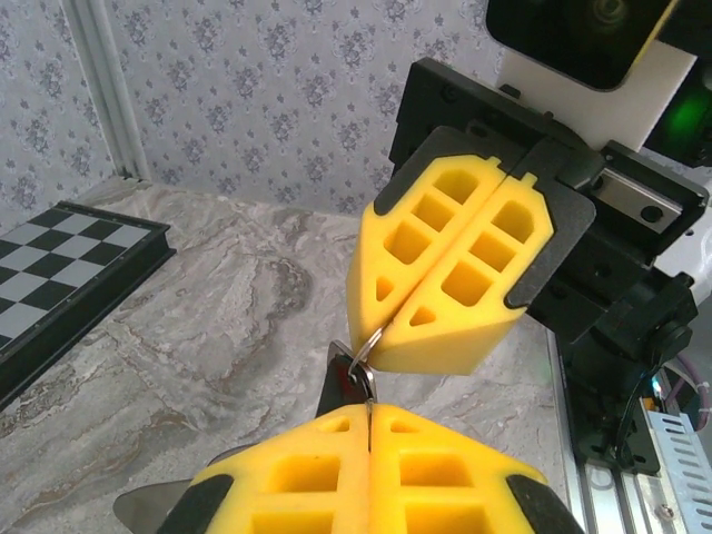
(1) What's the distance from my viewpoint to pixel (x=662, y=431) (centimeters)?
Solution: Its depth is about 41.4 centimeters.
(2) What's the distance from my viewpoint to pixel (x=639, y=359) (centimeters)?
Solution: Its depth is about 36.8 centimeters.
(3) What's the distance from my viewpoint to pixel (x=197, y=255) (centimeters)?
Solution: Its depth is about 59.3 centimeters.
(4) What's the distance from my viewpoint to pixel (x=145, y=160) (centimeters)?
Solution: Its depth is about 82.2 centimeters.
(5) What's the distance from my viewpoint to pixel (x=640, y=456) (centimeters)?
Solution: Its depth is about 38.2 centimeters.
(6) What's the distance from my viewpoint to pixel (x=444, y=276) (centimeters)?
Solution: Its depth is about 11.3 centimeters.
